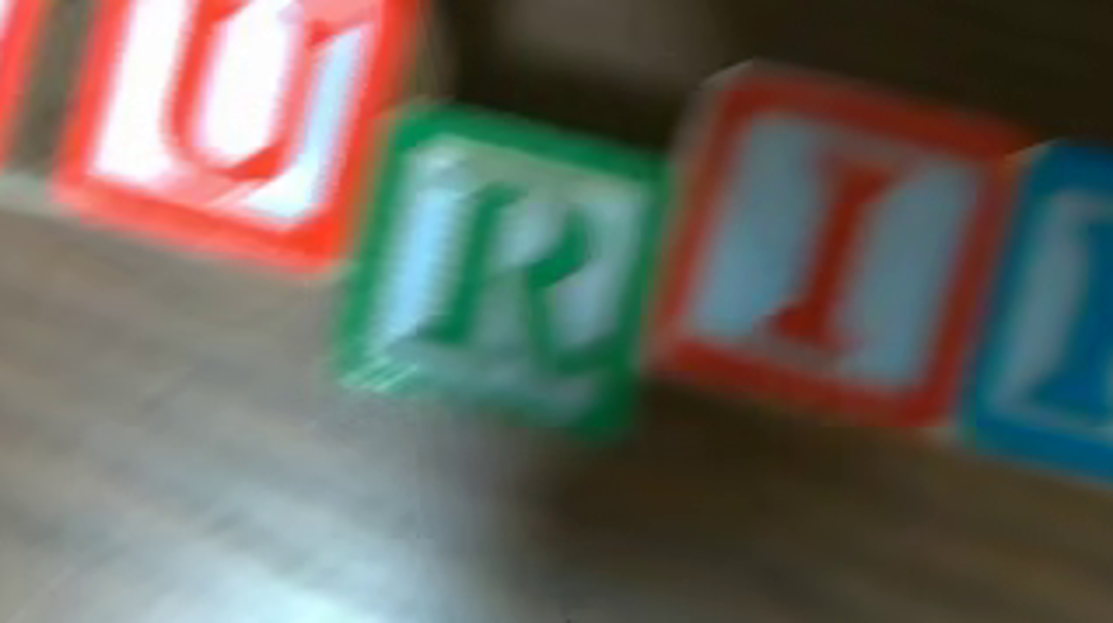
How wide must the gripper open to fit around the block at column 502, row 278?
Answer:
2.8 centimeters.
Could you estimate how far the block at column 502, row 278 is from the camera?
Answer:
11.1 centimeters.
